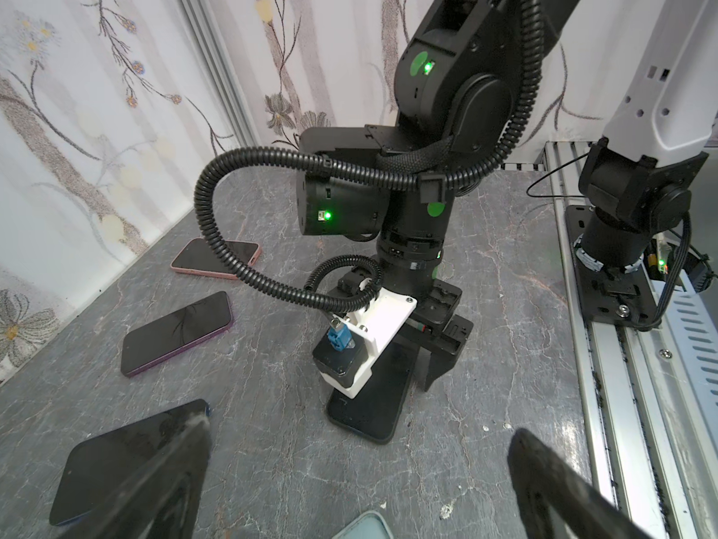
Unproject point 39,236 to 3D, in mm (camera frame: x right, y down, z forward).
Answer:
(-506, -48, 474)

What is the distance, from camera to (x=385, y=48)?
1.935 feet

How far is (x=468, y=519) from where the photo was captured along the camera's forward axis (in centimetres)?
24.8

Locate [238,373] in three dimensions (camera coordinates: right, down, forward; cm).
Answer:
(-14.8, 11.9, 37.0)

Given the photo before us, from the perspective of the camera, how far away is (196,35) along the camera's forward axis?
0.670 meters

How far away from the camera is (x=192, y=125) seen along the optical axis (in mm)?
697

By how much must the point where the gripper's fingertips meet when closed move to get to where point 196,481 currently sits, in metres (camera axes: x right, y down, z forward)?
(-0.047, 0.008, -0.006)

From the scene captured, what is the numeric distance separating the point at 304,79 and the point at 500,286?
1.960ft

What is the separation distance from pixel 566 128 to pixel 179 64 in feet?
2.682

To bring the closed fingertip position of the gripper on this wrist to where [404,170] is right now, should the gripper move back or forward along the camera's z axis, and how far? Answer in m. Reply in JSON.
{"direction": "forward", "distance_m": 0.098}

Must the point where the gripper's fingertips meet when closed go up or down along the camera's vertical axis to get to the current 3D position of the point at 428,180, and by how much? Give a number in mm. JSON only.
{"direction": "up", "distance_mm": 102}

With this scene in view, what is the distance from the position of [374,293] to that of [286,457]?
0.612 feet

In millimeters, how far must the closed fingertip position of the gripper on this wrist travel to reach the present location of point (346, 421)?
231

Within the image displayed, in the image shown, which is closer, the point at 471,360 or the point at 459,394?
the point at 459,394

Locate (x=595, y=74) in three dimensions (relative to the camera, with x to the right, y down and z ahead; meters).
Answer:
(0.410, -0.317, 0.519)

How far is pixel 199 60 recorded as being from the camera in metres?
0.697

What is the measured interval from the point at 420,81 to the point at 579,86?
0.540 meters

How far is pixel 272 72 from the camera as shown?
0.695 meters

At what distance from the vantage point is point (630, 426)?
27.2cm

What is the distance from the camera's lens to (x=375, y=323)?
0.240 m

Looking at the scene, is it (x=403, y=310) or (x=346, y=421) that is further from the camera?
(x=346, y=421)

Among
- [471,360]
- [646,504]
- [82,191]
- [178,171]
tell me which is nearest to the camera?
[646,504]

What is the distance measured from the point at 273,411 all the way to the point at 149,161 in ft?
1.861

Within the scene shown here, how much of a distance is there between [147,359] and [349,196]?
36.6 cm

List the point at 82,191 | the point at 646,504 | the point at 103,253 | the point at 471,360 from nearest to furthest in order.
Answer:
the point at 646,504 < the point at 471,360 < the point at 82,191 < the point at 103,253

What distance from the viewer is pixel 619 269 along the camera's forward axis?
36.2 centimetres

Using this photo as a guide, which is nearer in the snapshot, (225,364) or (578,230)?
(225,364)
